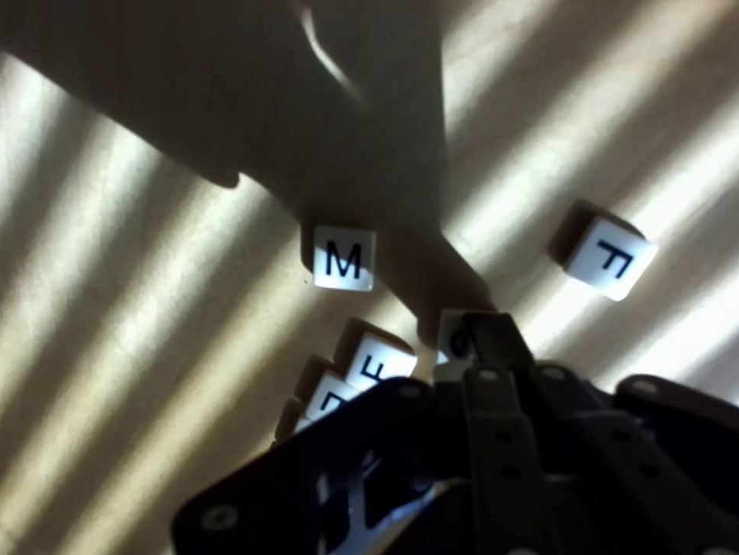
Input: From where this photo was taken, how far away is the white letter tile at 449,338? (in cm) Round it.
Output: 17 centimeters
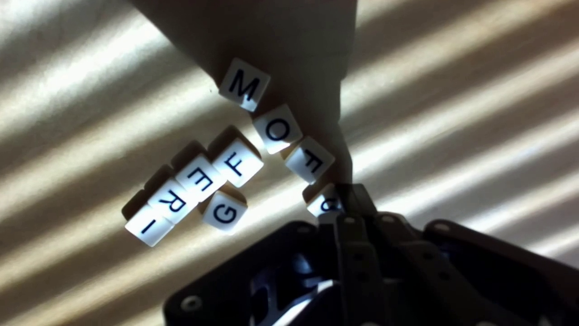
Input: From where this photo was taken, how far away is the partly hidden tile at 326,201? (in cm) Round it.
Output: 17 centimeters
